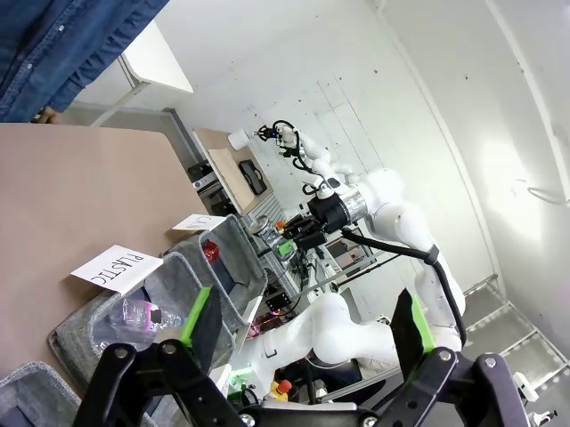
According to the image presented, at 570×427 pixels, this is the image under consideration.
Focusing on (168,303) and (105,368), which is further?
(168,303)

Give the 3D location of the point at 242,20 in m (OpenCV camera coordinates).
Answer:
(-0.385, -1.803, 2.531)

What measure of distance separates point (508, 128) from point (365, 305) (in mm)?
2304

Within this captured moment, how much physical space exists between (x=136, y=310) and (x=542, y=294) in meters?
3.41

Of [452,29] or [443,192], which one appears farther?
[443,192]

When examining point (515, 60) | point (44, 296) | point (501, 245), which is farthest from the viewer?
point (501, 245)

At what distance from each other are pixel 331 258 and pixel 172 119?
7.716 ft

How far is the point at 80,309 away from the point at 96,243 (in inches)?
6.44

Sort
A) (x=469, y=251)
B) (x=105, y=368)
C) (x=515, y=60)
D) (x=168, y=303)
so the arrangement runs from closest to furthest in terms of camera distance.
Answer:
1. (x=105, y=368)
2. (x=168, y=303)
3. (x=515, y=60)
4. (x=469, y=251)

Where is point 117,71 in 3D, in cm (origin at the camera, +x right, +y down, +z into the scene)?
(-121.1, -106.1, 194.1)

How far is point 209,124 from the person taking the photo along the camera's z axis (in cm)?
339.6

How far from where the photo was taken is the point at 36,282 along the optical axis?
0.35 meters

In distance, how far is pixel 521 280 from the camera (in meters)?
2.77

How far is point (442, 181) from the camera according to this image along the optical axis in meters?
3.21

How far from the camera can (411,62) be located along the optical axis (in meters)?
2.99

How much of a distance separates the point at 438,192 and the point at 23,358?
3598mm

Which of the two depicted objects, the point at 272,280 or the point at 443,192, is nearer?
the point at 272,280

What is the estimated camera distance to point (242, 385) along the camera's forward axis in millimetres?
835

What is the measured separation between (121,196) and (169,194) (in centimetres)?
20.6

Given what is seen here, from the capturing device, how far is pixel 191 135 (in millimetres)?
3473

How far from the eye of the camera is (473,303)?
11.116 feet

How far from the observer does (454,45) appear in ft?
6.95

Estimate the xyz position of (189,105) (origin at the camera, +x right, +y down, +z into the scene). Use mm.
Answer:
(-1072, -1268, 3357)
